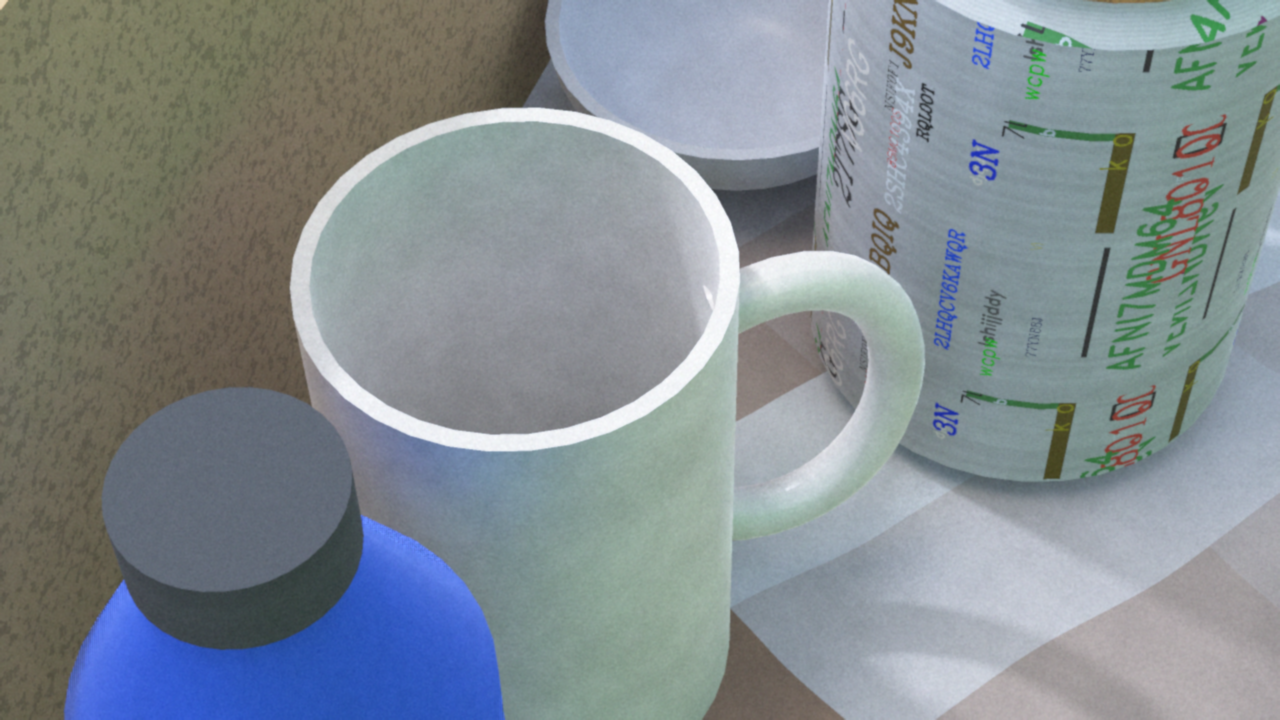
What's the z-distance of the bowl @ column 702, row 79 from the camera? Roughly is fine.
That's 540 mm.
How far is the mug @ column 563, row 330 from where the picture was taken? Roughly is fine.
Approximately 429 mm.
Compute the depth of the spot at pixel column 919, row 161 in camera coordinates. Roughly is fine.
About 409 mm.
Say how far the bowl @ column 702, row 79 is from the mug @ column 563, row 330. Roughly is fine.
Approximately 129 mm.
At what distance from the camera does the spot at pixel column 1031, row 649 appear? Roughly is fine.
Maybe 449 mm.
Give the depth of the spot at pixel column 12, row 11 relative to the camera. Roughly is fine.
Roughly 320 mm from the viewpoint.
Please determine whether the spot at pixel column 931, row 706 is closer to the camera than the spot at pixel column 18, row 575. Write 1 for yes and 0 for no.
0
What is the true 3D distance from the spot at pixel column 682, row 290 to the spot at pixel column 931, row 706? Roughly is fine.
Roughly 101 mm in a straight line.
